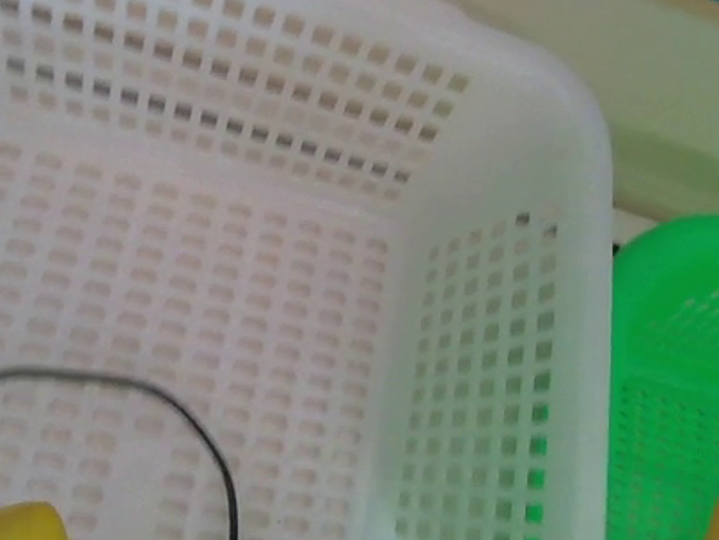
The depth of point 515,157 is 0.251 m.
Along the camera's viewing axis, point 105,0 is 0.236 m out.
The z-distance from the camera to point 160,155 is 0.291 m.
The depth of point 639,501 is 0.319 m.
